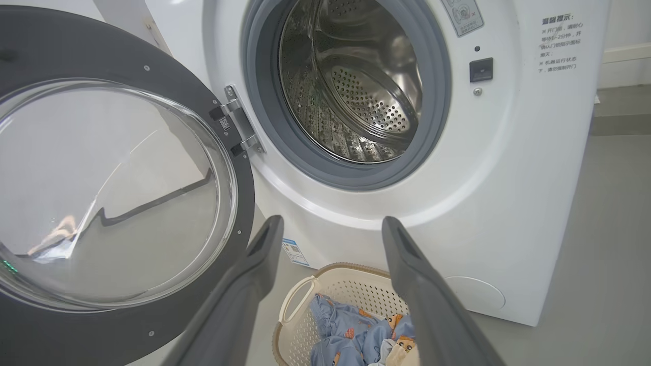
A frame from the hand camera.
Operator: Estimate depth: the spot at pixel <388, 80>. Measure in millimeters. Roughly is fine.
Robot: about 649 mm
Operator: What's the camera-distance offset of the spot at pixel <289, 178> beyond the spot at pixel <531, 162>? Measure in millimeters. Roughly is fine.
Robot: about 268 mm
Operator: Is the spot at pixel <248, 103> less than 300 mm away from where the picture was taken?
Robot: no
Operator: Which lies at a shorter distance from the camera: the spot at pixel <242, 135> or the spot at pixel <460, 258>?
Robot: the spot at pixel <460, 258>
